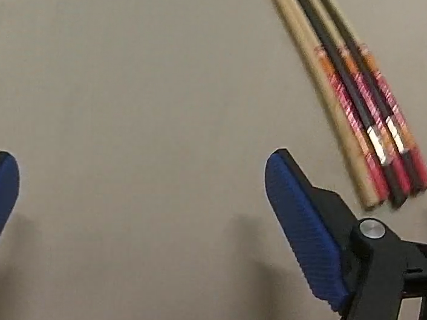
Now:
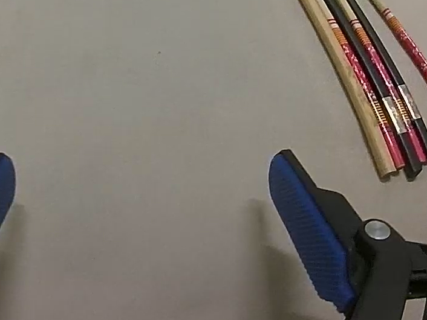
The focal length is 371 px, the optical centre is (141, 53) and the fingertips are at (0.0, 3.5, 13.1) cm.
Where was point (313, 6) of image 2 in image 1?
[301, 34]
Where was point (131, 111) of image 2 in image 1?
[122, 133]
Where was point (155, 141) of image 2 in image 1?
[146, 162]
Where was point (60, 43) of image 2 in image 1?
[53, 67]
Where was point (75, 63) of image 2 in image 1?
[67, 86]
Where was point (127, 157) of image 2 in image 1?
[119, 176]
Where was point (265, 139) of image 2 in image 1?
[254, 160]
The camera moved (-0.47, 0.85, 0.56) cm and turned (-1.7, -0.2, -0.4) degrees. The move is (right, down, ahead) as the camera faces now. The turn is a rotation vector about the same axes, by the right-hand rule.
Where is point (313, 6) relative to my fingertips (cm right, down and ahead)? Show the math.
Same point in image 1: (301, 34)
Lens distortion: too large to triangulate
Depth ~ 19.0 cm
Right of the camera ~ 9.6 cm
Down from the camera ~ -2.6 cm
From the fingertips = (right, down, depth) - fingertips = (9.6, -2.6, 19.0) - (0.0, 3.5, 13.1) = (9.6, -6.1, 5.9) cm
Between the fingers? no
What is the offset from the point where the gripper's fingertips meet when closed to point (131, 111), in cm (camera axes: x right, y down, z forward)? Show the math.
Same point in image 1: (122, 133)
Lens distortion: too large to triangulate
Depth ~ 15.1 cm
Right of the camera = (x - centre x) * depth / focal length = (131 - 141) * 15.1 / 371 = -0.4 cm
Down from the camera = (y - centre y) * depth / focal length = (111 - 53) * 15.1 / 371 = 2.4 cm
From the fingertips = (right, down, depth) - fingertips = (-0.4, 2.4, 15.1) - (0.0, 3.5, 13.1) = (-0.4, -1.1, 2.0) cm
Between the fingers? no
